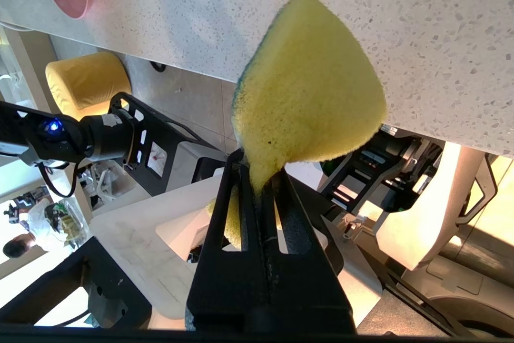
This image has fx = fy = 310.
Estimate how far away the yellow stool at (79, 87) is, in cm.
210.2
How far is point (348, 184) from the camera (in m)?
0.953
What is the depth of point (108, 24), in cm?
50.3
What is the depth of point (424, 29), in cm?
20.9
